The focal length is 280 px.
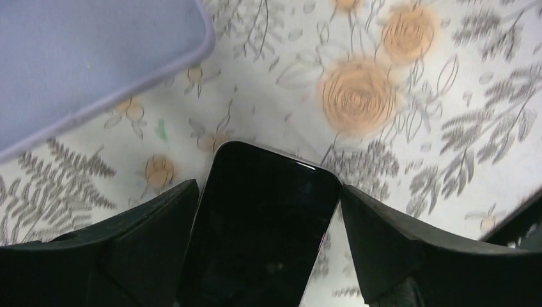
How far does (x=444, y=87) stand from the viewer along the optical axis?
0.15m

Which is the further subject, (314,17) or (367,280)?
(314,17)

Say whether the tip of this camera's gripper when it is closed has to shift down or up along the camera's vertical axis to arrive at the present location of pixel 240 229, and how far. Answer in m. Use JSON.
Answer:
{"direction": "down", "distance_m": 0.022}

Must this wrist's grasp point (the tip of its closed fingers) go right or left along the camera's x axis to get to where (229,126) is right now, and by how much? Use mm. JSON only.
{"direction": "left", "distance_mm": 21}

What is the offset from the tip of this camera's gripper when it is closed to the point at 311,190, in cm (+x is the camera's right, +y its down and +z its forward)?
(2.4, 0.0, 0.1)

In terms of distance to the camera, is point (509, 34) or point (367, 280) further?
point (509, 34)

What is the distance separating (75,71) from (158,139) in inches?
2.21

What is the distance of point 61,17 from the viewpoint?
5.61 inches

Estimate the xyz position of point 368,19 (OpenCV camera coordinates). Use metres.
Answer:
(0.050, -0.072, 0.143)

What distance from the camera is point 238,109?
14.9 centimetres

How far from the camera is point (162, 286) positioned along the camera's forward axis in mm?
105

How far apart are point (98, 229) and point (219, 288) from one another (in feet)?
0.29

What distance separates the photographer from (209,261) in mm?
154

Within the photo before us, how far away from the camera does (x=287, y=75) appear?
14.7 centimetres

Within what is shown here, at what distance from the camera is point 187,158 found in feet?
0.50

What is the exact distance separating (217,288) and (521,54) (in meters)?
0.21

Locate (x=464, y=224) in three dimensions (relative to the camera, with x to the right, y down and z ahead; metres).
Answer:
(0.110, 0.039, 0.155)

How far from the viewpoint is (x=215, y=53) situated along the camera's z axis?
146 mm

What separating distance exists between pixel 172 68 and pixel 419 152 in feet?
0.47

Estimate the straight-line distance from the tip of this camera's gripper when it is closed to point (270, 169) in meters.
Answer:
0.01

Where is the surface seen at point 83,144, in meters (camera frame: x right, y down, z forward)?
(-0.105, -0.007, 0.152)

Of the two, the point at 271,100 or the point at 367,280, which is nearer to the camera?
the point at 367,280

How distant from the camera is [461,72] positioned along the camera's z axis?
14.6cm

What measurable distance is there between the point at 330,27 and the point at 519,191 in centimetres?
13.9
